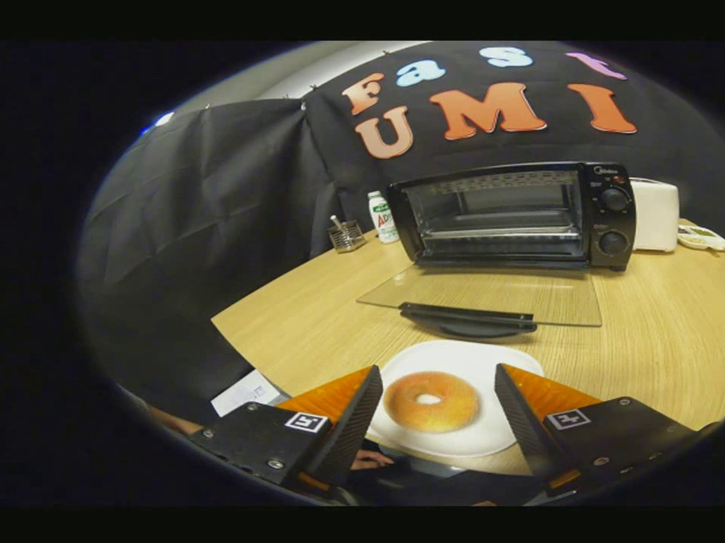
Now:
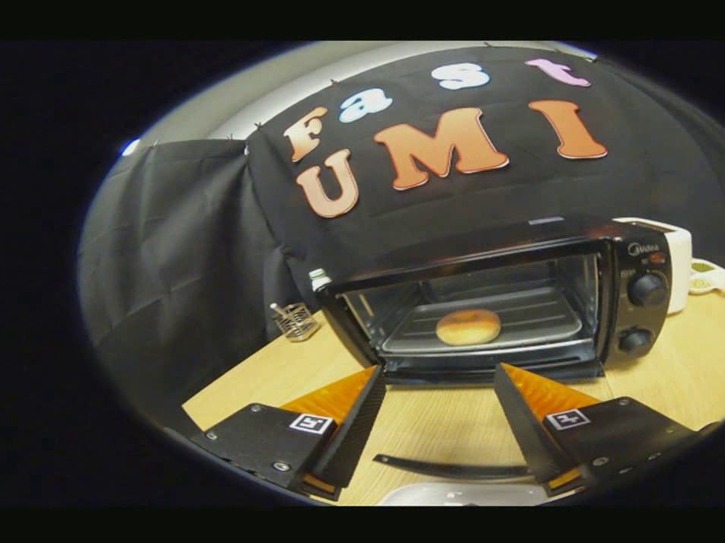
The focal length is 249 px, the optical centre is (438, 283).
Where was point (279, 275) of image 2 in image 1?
[331, 205]
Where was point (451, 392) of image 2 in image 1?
[471, 275]
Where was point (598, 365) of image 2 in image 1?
[585, 261]
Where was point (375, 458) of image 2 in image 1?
[403, 308]
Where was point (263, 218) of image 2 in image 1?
[319, 159]
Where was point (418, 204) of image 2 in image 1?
[464, 152]
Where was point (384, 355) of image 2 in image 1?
[426, 239]
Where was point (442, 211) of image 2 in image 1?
[486, 160]
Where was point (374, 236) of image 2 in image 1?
[423, 178]
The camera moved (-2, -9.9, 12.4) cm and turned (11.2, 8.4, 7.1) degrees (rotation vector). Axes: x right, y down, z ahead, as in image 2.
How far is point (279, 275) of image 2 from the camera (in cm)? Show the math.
Match in image 1: (331, 205)
Lens distortion: too large to triangulate
Estimated depth ≈ 112.1 cm
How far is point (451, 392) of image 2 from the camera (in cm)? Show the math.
Match in image 1: (471, 275)
Lens distortion: too large to triangulate
Estimated depth ≈ 29.4 cm
